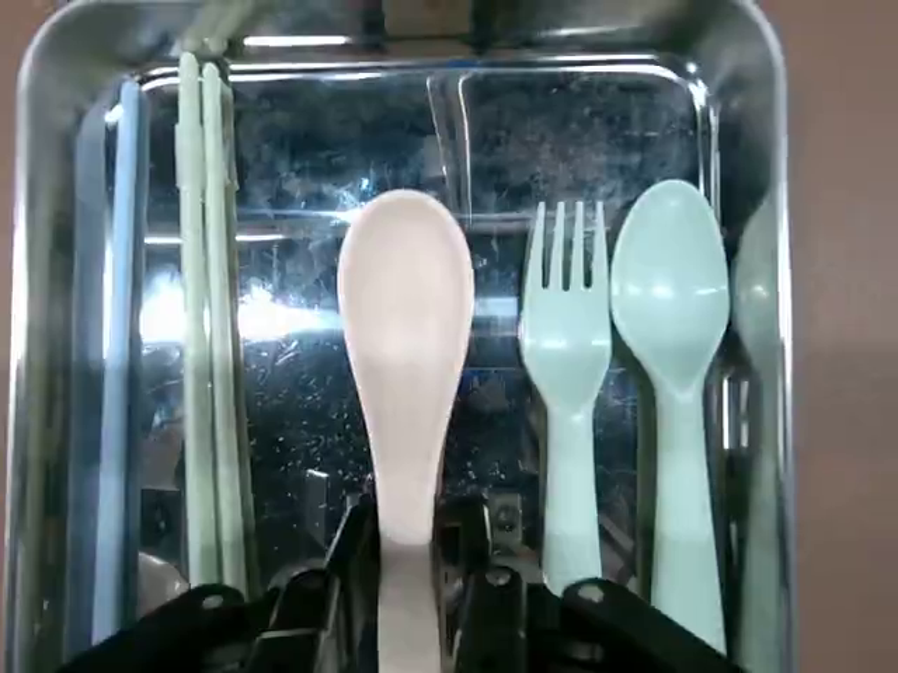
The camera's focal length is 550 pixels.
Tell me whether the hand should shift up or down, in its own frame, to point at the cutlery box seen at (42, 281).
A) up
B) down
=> A)
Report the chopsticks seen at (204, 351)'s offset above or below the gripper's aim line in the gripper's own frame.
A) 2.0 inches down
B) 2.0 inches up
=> B)
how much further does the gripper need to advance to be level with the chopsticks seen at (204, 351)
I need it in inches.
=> 0.5 inches
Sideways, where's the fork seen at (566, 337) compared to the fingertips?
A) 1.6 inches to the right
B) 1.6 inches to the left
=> A)
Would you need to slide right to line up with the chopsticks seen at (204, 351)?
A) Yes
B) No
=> B)
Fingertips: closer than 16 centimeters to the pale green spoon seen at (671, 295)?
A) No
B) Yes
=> B)
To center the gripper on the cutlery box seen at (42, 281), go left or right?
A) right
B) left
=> B)
